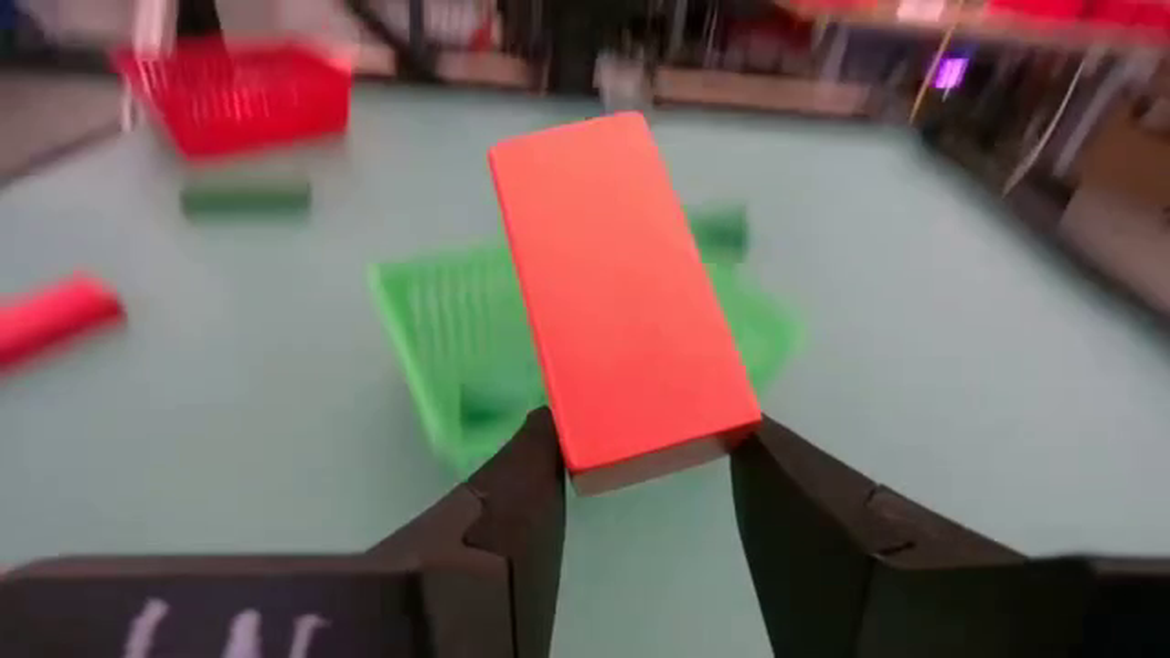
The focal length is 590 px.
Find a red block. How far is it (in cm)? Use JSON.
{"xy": [651, 399], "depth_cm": 9.6}
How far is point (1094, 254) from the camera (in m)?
0.395
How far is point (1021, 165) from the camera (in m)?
2.450
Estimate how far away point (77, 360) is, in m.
0.265
